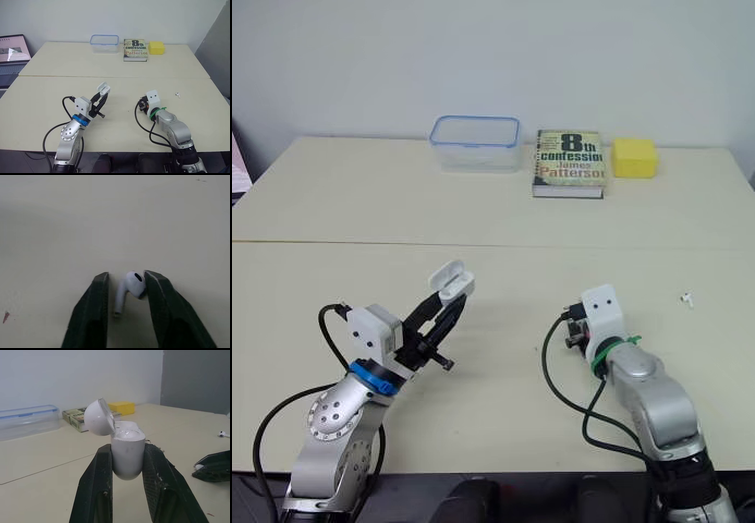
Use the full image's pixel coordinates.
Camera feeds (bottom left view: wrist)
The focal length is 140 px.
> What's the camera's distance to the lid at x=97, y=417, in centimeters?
7.3 cm
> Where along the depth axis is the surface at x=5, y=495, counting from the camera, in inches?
8.4 in
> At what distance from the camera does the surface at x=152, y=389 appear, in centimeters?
87.5 cm
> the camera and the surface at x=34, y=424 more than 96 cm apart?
nope
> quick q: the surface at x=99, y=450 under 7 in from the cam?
yep
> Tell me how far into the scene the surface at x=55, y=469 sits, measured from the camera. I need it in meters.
0.272 m
